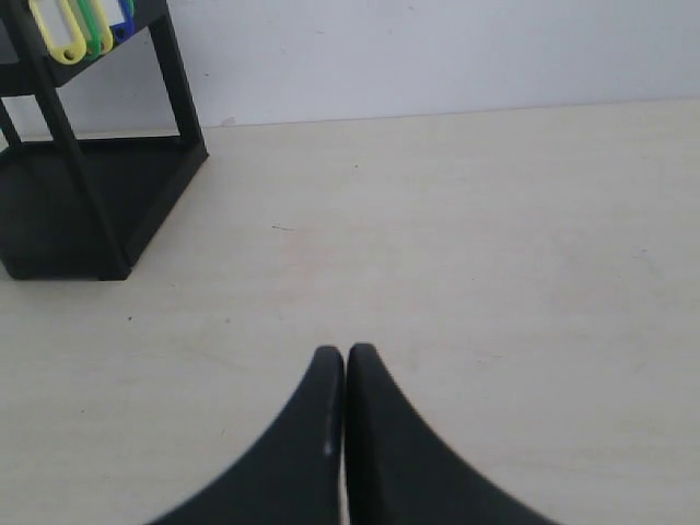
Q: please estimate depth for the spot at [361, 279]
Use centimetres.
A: 42.3
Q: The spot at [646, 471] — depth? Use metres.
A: 0.278
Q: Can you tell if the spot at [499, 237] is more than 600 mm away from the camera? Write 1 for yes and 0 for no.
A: 0
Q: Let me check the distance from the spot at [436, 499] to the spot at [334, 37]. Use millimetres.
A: 611
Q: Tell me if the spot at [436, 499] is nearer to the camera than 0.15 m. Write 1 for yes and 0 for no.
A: 1
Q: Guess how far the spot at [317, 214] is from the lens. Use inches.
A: 19.9
